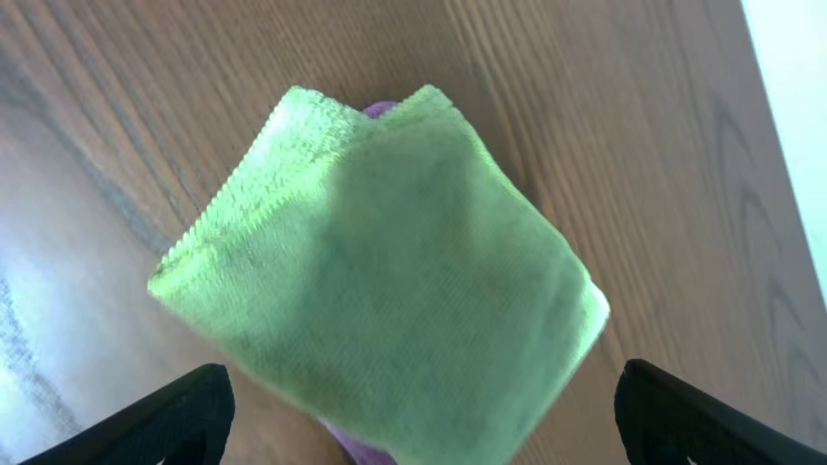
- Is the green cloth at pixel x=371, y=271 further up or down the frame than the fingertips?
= up
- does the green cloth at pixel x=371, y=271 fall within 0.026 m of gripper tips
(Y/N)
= N
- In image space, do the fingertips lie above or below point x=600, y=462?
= above
